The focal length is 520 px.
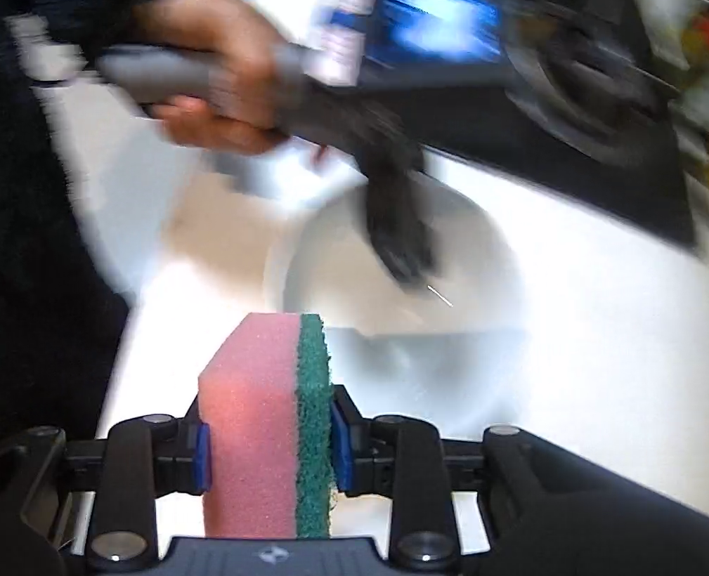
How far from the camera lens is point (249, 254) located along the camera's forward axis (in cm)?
37.3

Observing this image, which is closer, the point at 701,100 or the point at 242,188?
the point at 242,188

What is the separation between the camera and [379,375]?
37.1cm

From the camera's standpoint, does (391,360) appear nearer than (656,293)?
Yes

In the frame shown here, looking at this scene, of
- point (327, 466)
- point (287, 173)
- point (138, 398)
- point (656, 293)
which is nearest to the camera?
point (327, 466)

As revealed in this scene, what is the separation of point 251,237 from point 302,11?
23.0 cm

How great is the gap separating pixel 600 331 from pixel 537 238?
10.3 cm

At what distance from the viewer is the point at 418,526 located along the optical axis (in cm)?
6.6

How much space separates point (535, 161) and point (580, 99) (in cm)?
10.6

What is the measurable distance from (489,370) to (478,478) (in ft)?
1.049

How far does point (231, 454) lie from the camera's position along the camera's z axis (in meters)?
0.109

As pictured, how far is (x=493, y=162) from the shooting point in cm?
44.5

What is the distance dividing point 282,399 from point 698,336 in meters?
0.533

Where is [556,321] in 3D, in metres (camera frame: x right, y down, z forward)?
(0.175, 0.029, 0.429)

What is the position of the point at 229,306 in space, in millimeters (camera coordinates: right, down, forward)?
(-87, 13, 361)

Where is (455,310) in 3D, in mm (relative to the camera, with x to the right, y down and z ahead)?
(78, 17, 401)

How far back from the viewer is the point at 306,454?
11.2 centimetres

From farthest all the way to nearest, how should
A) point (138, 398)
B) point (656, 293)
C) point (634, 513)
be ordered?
point (656, 293)
point (138, 398)
point (634, 513)

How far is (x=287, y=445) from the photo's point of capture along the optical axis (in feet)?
0.363

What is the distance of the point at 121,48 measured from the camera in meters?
0.237

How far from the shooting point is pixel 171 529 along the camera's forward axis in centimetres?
31.1

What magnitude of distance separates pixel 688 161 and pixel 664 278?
0.167 metres

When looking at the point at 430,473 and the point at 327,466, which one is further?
the point at 327,466
